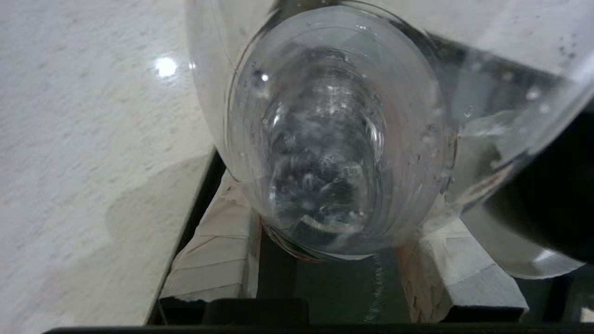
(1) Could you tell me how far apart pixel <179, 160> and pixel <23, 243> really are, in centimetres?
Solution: 10.8 cm.
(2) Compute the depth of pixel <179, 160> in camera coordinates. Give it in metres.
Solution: 0.194 m.
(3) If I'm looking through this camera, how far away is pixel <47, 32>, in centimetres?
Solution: 20.1 cm.
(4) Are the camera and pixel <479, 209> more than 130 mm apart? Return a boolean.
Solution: True
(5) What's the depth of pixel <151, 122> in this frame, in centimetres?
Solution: 19.6 cm.
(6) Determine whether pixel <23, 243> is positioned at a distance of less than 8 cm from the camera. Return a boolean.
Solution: False
